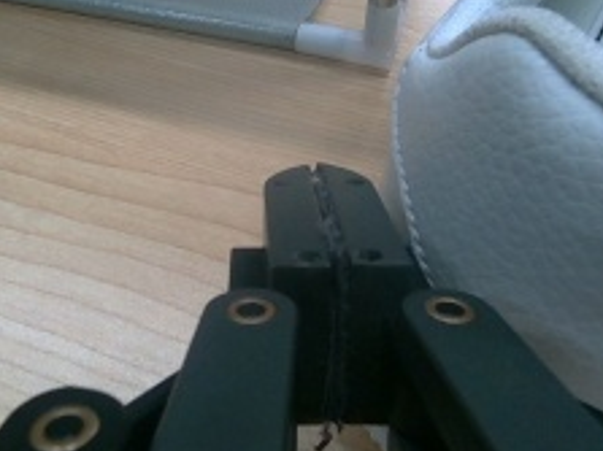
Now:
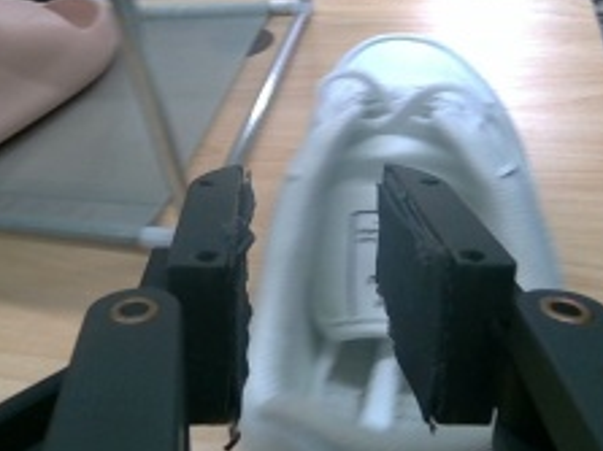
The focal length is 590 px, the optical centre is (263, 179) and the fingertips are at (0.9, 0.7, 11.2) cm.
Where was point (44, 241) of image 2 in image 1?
[152, 32]
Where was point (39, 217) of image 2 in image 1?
out of view
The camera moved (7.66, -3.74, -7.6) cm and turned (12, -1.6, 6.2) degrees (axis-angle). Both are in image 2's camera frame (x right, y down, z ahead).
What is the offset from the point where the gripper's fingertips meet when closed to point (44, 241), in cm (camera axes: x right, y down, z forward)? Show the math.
Match in image 1: (152, 32)
Lens distortion: small
Without the rotation = (152, 32) rotated by (-12, 1.6, -6.2) degrees = (164, 170)
Disparity in x = 164 - 44 = 120 px
Pixels from centre = 164 - 263 = -99 px
Depth = (focal length * move right - pixels from centre * move ahead) / disparity = (590 * 7.66 - (-99) * (-7.6)) / 120 = (4519.4 - 752.4) / 120 = 3767 / 120 = 31.4 cm
Right of the camera = (x - centre x) * depth / focal length = (44 - 263) * 31.4 / 590 = -11.7 cm
Down from the camera = (y - centre y) * depth / focal length = (241 - 179) * 31.4 / 590 = 3.3 cm
From the fingertips = (right, down, depth) - fingertips = (-11.7, 3.3, 31.4) - (0.9, 0.7, 11.2) = (-12.6, 2.6, 20.2) cm
Would the fingertips close on that exact spot? no
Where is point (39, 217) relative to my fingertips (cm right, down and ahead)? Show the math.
Match in image 1: out of view, so can't triangulate
Estimated depth: about 32.4 cm
Right of the camera = (x - centre x) * depth / focal length = (39 - 263) * 32.4 / 590 = -12.3 cm
Down from the camera = (y - centre y) * depth / focal length = (217 - 179) * 32.4 / 590 = 2.1 cm
From the fingertips = (right, down, depth) - fingertips = (-12.3, 2.1, 32.4) - (0.9, 0.7, 11.2) = (-13.2, 1.4, 21.2) cm
Would the fingertips close on that exact spot? no
